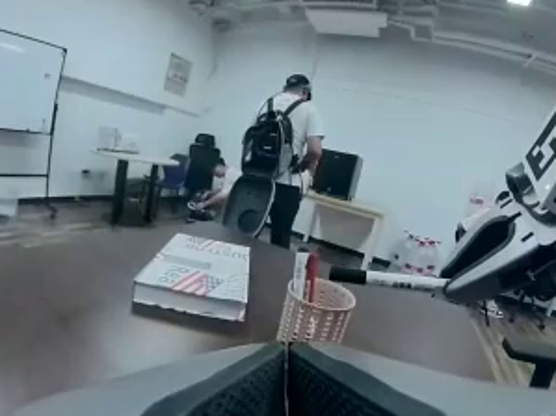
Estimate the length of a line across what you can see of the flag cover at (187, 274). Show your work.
Real size ≈ 17.2 cm
Opposite edges: (142, 268), (247, 284)
Apparent size = √((247 - 142)² + (284 - 268)²) = 106 px
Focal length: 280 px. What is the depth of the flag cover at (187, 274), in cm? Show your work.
Distance = focal length · real size / apparent size = 280 · 17.2 / 106 = 45.4 cm
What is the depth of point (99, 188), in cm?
326.4
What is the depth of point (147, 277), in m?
0.39
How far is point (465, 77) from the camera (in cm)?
298.5
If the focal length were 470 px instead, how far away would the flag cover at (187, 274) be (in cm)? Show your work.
Distance = focal length · real size / apparent size = 470 · 17.2 / 106 = 76.3 cm
